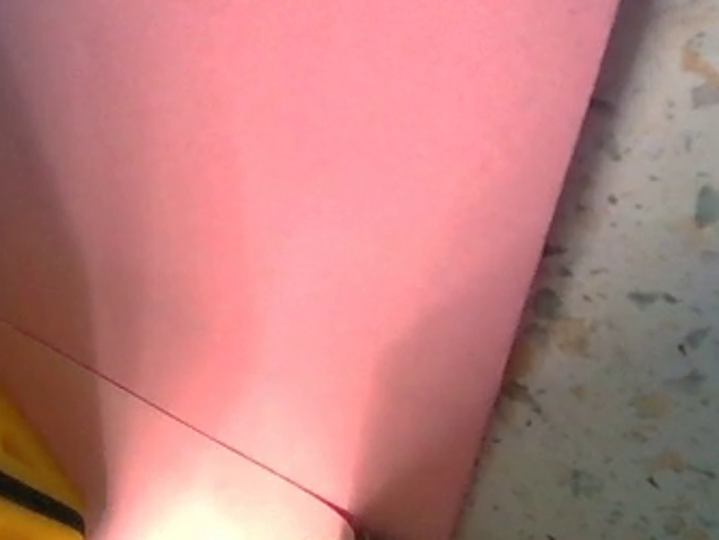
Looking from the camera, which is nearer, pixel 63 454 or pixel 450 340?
pixel 450 340

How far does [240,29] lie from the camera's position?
8.1 centimetres

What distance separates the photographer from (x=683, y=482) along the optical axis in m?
0.074

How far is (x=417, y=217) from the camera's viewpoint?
0.256ft

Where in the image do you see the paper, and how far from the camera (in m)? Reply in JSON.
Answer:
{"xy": [262, 74], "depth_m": 0.082}

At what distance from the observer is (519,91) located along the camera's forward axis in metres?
0.071

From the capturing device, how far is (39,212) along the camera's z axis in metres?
0.102

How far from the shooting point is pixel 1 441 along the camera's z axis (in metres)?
0.107

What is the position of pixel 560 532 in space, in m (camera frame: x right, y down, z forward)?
(0.019, 0.025, 0.081)

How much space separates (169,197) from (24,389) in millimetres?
40

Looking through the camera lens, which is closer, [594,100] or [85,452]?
[594,100]

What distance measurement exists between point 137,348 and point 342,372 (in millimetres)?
28

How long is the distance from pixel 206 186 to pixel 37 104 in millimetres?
25

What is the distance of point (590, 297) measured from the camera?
0.242 ft

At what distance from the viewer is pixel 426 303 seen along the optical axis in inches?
3.16

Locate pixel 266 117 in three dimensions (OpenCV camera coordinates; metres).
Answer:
(-0.009, -0.015, 0.083)

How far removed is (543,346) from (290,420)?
0.030 m

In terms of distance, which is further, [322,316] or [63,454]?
[63,454]
